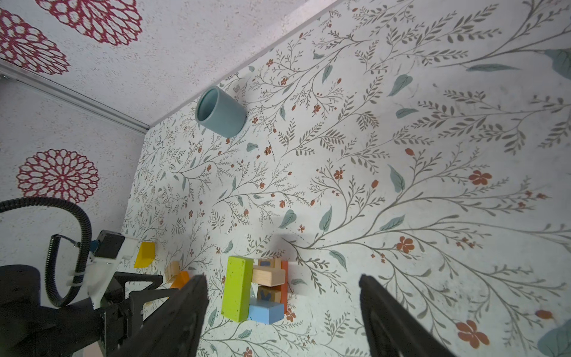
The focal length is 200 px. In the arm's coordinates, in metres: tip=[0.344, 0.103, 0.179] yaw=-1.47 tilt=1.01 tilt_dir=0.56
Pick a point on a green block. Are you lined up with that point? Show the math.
Green block: at (236, 289)
Going straight down, the gripper lands at: (369, 272)
Error right in the picture ≈ -0.127 m
Error up in the picture ≈ -0.015 m
Picture right, in the arm's axes = (cos(yaw), sin(yaw)) = (cos(-1.47), sin(-1.47)) = (0.101, -0.995)
Picture up, in the arm's axes = (-sin(yaw), cos(yaw)) = (0.995, 0.101)
Move = error right · picture right + error up · picture up = -0.127 · (0.101, -0.995) + (-0.015) · (0.995, 0.101) = (-0.028, 0.125) m
Target = tip + move = (0.344, 0.103) + (-0.028, 0.125) = (0.316, 0.228) m
Distance to move = √((-0.028)² + 0.125²) = 0.128 m
Lined up (within 0.02 m)? 0.128 ≥ 0.02, so no
